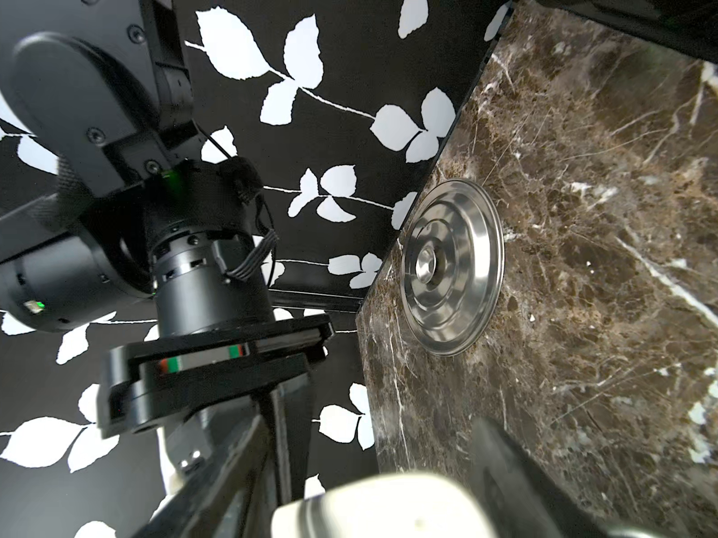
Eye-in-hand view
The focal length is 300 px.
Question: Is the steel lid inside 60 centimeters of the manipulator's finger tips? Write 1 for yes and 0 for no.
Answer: 1

